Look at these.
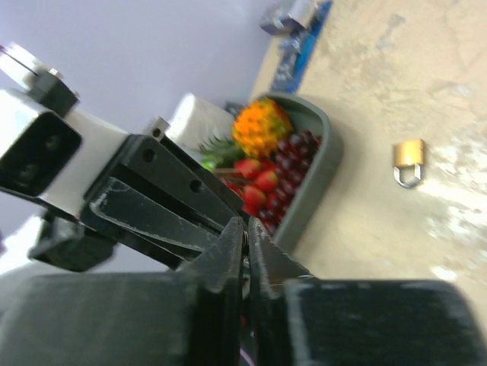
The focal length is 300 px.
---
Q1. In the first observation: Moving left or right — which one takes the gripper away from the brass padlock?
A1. left

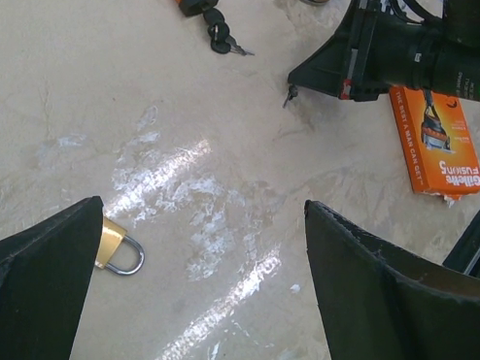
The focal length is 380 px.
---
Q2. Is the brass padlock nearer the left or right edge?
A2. left

